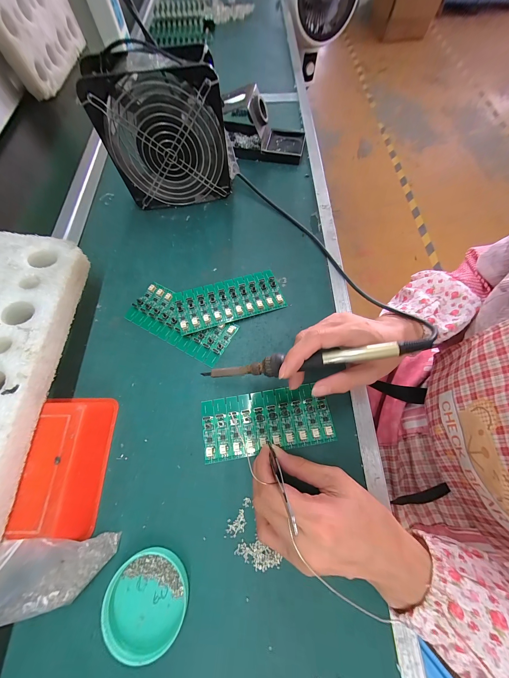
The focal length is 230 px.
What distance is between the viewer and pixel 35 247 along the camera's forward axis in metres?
0.258

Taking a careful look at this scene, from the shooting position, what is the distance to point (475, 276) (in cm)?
28.3

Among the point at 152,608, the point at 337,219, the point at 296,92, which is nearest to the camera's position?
the point at 152,608

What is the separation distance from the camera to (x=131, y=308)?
0.304m

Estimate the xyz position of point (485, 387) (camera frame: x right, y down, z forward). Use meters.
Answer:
(0.216, 0.045, 0.215)

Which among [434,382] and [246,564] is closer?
[246,564]

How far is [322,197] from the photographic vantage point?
370mm

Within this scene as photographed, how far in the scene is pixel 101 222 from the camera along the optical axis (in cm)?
36.1

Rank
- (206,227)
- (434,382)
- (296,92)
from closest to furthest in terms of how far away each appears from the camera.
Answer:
(434,382) < (206,227) < (296,92)

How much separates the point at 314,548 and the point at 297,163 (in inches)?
20.26

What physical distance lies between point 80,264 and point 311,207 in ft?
1.087

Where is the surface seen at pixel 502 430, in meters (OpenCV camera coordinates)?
(0.211, 0.078, 0.196)

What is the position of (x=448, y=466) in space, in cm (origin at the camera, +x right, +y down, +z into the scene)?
(22.4, 14.7, 26.5)

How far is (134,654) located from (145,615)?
2.0 cm

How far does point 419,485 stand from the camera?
31.8 cm

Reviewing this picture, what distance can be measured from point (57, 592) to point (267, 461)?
19.4cm

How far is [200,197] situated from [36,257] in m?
0.233

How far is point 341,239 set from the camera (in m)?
1.322

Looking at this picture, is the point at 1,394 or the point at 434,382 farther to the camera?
the point at 434,382

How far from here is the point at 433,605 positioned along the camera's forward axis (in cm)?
15.8

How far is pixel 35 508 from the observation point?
0.627ft

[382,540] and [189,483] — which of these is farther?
[189,483]

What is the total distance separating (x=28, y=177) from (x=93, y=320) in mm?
413
